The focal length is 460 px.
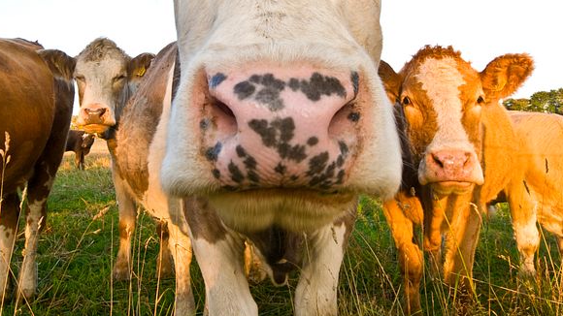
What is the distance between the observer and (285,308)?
145 inches

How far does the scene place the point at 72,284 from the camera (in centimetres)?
423

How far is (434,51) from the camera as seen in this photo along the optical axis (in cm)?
391

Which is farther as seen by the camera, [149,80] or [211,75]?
[149,80]

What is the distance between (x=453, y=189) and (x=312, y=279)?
4.15 ft

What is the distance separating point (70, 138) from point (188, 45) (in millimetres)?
14179

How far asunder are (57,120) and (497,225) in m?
6.03

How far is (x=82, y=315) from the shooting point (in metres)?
3.63

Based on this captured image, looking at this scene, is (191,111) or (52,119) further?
(52,119)

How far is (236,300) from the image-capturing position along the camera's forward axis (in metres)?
2.38

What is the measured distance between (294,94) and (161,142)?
2553 millimetres

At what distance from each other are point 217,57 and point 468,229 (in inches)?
117

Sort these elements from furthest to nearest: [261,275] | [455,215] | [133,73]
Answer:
1. [133,73]
2. [261,275]
3. [455,215]

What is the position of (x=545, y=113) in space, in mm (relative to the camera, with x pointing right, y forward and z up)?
(3715, 6297, 620)

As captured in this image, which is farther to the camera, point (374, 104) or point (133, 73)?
point (133, 73)

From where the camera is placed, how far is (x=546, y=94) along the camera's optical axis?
26.0 metres

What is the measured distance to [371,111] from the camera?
1.34 meters

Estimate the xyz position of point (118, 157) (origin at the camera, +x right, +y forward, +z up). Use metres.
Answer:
(-1.64, 4.77, 0.01)

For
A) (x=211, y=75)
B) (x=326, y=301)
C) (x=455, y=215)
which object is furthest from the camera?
(x=455, y=215)

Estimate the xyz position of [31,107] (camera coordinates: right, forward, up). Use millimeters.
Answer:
(-2261, 4304, 465)

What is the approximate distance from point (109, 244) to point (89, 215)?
4.81 ft

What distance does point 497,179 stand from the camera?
4387mm

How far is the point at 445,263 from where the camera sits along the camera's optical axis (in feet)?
11.7
